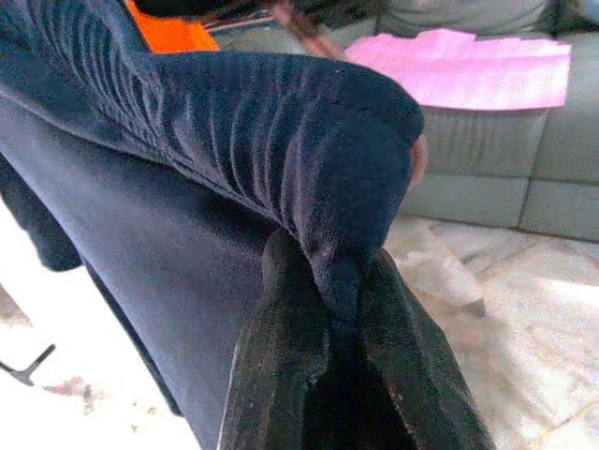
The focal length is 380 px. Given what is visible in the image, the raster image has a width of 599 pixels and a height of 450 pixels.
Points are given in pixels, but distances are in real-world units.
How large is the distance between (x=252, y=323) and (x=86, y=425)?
1061 millimetres

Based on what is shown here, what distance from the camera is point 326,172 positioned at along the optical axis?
0.065 m

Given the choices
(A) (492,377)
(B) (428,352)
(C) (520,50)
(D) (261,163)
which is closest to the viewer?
(B) (428,352)

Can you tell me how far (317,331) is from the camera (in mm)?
61

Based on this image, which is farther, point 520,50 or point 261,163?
point 520,50

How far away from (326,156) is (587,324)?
1.011 metres

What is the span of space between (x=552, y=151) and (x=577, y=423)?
0.548 meters

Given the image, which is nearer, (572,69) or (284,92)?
(284,92)

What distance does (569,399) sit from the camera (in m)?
0.732

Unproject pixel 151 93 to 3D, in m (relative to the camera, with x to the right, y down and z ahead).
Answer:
(-0.041, -0.035, 0.102)

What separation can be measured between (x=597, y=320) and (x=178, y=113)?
3.380 ft

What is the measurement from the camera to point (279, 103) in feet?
0.252

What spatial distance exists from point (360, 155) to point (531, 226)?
110.1cm

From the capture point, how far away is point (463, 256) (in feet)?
3.353

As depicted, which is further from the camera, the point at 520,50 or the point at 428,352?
the point at 520,50

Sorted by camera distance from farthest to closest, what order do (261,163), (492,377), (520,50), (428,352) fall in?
(520,50)
(492,377)
(261,163)
(428,352)

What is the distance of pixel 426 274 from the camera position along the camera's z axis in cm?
100.3

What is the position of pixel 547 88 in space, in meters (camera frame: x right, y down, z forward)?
(0.534, -0.292, 0.808)

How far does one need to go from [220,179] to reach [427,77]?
3.086 ft

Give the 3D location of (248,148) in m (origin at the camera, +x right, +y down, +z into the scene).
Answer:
(-0.012, -0.017, 0.083)

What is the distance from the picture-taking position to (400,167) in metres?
0.065

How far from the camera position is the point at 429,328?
0.063 metres

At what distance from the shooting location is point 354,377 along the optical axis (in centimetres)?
6.1
